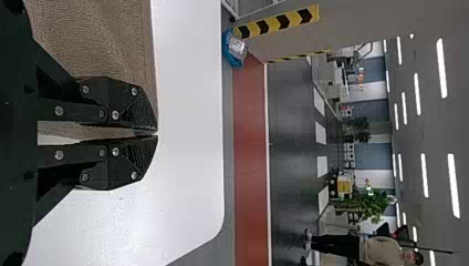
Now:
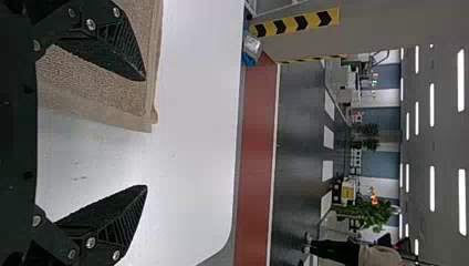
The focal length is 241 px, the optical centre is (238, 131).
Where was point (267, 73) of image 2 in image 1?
[254, 74]
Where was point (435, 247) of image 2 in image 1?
[432, 232]
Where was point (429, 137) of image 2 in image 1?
[418, 126]
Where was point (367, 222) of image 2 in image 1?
[365, 213]
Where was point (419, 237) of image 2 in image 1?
[417, 224]
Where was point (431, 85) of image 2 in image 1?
[415, 75]
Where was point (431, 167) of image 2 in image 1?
[422, 155]
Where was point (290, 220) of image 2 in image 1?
[289, 218]
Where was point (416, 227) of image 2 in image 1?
[413, 215]
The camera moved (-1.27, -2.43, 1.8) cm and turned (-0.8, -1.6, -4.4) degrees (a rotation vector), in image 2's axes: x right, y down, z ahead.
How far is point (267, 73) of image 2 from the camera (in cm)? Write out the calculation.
Match in image 1: (254, 74)
Lens distortion: small
With the camera's turn undone = (254, 74) rotated by (0.8, 1.6, 4.4) degrees = (265, 72)
Shift in x = 265 - 267 = -2 px, too small to triangulate
Estimated depth: about 270.2 cm
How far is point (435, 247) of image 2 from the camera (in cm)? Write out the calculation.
Match in image 1: (432, 232)
Lens distortion: small
With the camera's turn undone = (432, 232) rotated by (0.8, 1.6, 4.4) degrees = (434, 245)
Shift in y = 245 - 247 = -2 px, too small to triangulate
Estimated depth: about 615.0 cm
